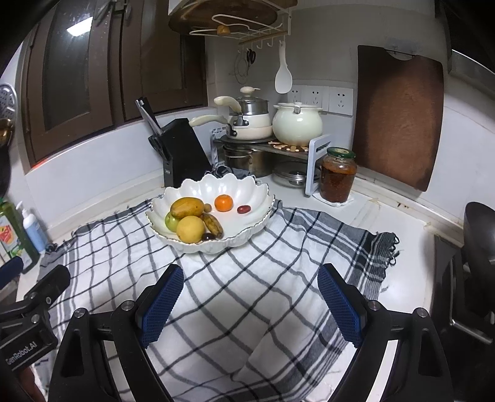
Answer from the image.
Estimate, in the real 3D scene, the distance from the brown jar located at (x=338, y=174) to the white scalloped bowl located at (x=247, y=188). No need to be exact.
243 mm
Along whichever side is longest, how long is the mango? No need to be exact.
74 mm
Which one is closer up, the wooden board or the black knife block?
the wooden board
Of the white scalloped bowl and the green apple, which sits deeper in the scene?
the white scalloped bowl
